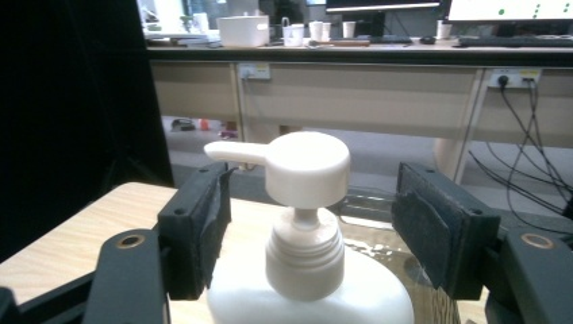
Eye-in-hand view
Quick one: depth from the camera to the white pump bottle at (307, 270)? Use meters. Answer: The white pump bottle at (307, 270) sits 0.09 m from the camera.
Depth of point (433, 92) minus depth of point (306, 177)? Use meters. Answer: The front-to-back separation from point (306, 177) back to point (433, 92) is 1.19 m.
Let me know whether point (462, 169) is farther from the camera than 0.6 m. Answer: Yes
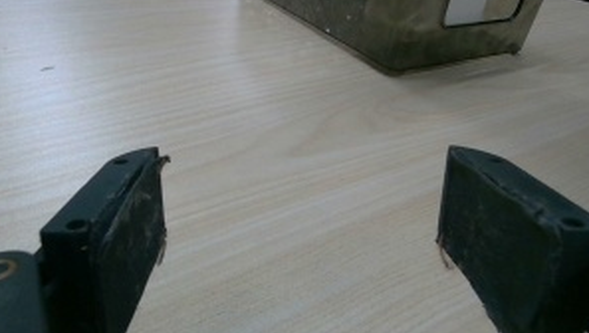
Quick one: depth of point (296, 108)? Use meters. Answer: Point (296, 108) sits 0.28 m from the camera.
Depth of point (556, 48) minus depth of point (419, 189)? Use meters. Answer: The front-to-back separation from point (419, 189) back to point (556, 48) is 0.20 m.
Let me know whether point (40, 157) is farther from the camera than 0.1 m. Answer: Yes
